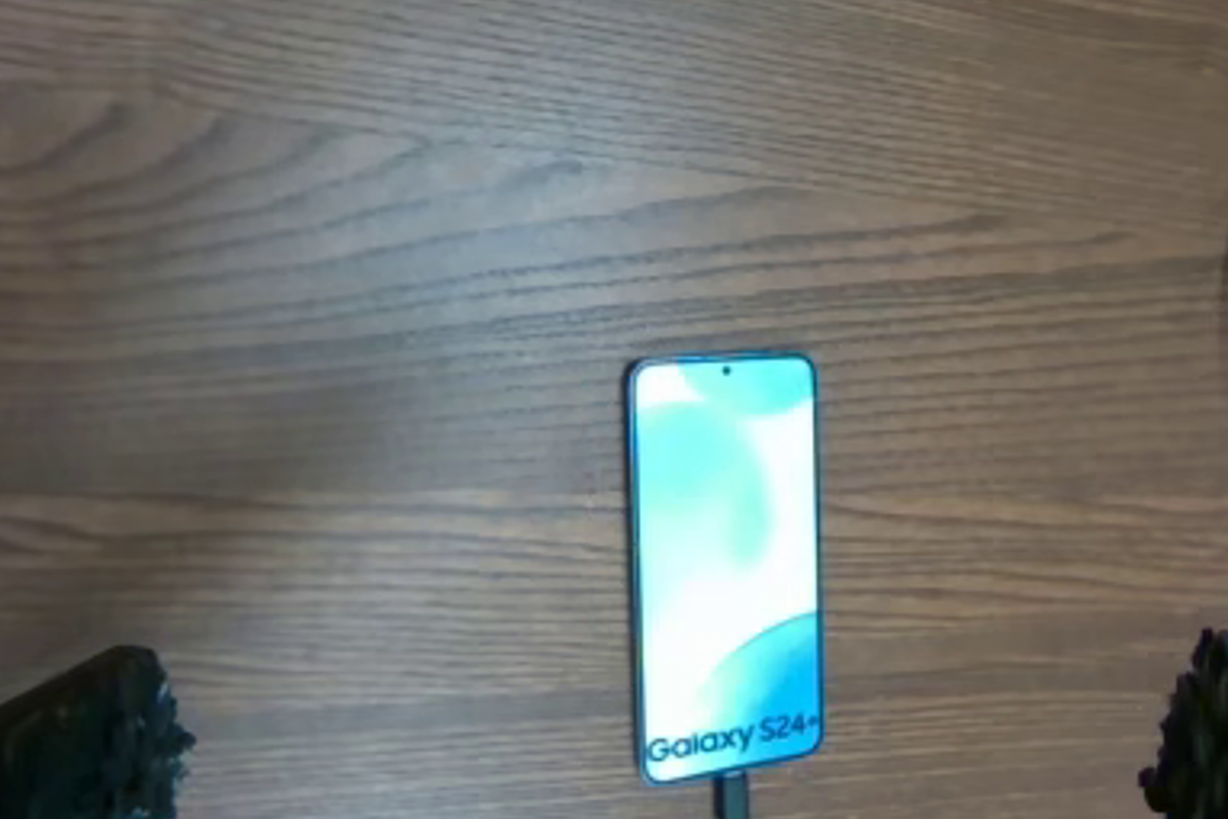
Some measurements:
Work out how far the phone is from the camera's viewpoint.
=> approx. 39.1 cm
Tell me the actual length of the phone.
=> approx. 15.8 cm
